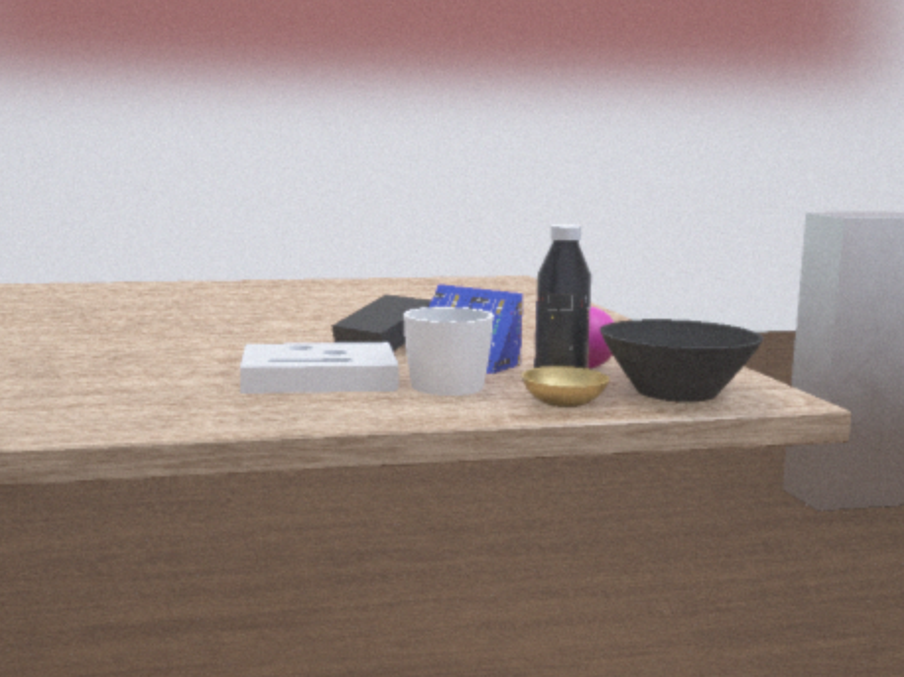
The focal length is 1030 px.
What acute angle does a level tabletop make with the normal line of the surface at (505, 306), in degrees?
36 deg

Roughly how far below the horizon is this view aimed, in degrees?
11 deg

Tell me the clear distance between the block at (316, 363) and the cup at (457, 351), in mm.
11 millimetres

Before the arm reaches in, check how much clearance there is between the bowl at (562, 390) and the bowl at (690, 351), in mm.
22 millimetres

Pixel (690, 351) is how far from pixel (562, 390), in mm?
119 millimetres

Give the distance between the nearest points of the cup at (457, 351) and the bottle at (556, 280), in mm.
48 millimetres

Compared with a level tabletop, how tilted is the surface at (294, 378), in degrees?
90 deg

